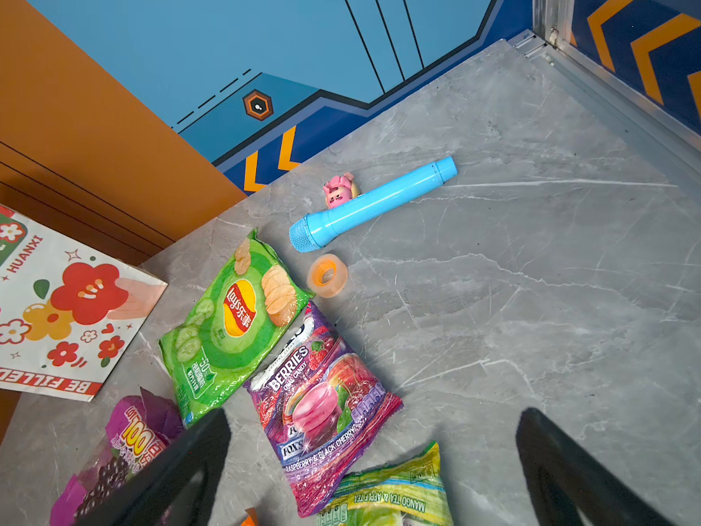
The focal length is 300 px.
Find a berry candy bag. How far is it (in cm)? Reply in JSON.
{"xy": [324, 406], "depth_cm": 29.3}
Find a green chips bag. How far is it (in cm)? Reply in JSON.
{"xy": [239, 318], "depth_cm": 41.4}
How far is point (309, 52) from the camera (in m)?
0.436
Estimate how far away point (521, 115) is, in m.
0.380
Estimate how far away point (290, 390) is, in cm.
30.8
